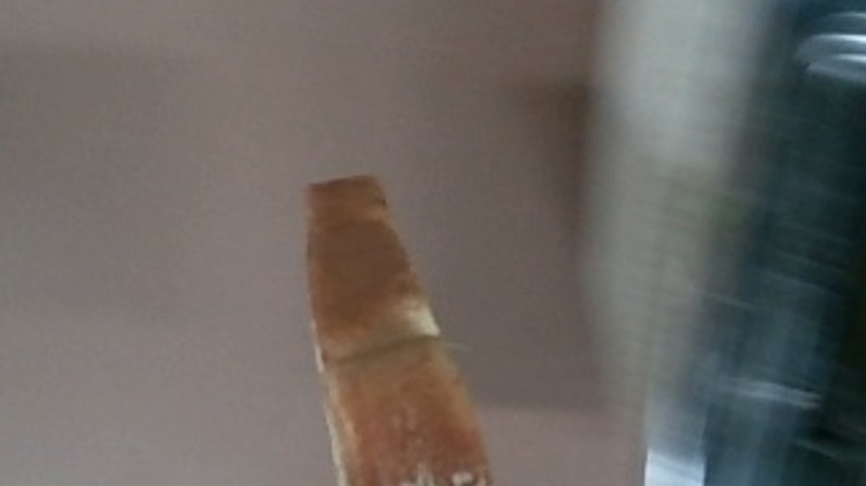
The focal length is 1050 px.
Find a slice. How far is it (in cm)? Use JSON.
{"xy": [400, 446], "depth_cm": 14.0}
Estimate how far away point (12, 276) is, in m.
0.457
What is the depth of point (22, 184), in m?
0.435
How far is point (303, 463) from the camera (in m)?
0.522
